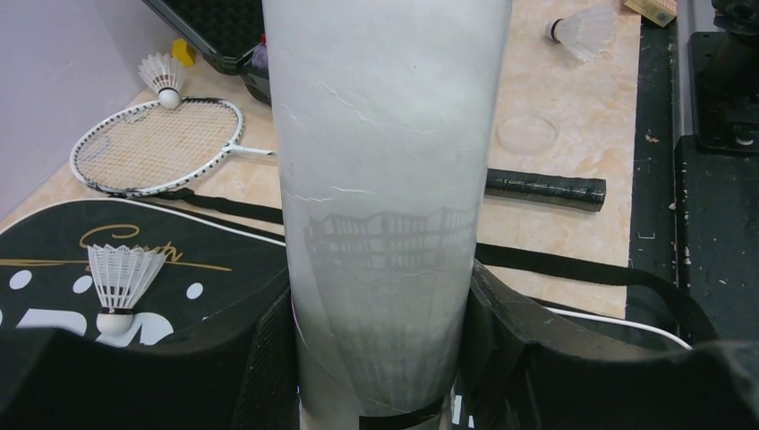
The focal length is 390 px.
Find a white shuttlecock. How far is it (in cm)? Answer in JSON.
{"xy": [124, 268], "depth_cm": 34.1}
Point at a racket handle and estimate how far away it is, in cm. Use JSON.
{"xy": [578, 193], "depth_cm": 34.8}
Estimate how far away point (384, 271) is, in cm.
8.9
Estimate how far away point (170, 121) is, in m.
0.556
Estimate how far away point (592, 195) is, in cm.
34.3
